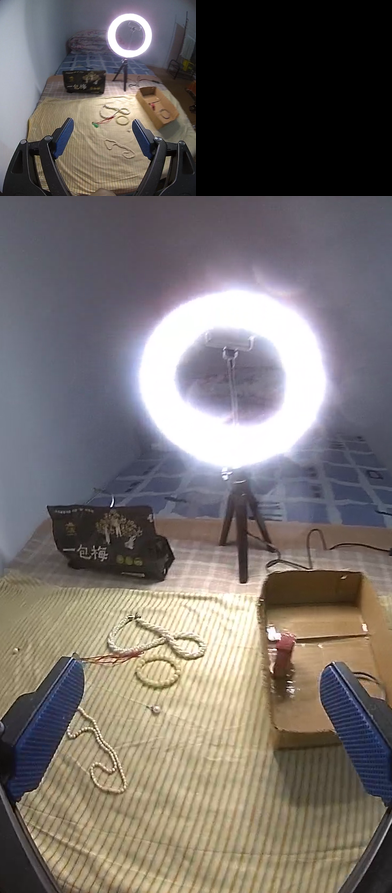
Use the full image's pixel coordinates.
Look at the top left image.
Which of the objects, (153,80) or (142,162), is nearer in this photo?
(142,162)

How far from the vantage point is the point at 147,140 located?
7.0cm

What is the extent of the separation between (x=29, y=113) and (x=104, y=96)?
435 mm

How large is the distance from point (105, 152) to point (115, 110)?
22.0 centimetres

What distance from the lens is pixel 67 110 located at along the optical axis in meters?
0.445

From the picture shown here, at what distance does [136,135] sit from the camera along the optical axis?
93 millimetres

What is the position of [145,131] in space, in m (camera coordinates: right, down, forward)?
(0.048, 0.034, 0.082)

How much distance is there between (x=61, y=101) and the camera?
0.484m

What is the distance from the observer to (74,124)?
39.4cm

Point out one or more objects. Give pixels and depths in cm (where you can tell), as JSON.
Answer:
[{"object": "bead bracelet", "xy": [122, 120]}, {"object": "thick twisted bead necklace", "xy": [113, 112]}, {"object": "tripod", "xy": [129, 35], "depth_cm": 39.7}, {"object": "open cardboard box", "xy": [168, 122], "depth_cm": 33.2}, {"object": "green pendant", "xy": [95, 124], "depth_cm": 40.2}, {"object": "dark ring", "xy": [165, 113]}]

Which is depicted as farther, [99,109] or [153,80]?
[153,80]

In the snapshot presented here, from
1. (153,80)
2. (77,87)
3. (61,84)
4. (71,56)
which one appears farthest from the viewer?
(71,56)

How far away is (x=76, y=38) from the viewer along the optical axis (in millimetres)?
970

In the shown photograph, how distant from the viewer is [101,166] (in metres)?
0.270

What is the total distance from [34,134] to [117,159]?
0.366 m

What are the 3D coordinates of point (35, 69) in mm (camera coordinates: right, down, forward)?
(-368, -163, 437)

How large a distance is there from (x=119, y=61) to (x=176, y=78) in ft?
5.491

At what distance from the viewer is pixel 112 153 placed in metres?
0.309
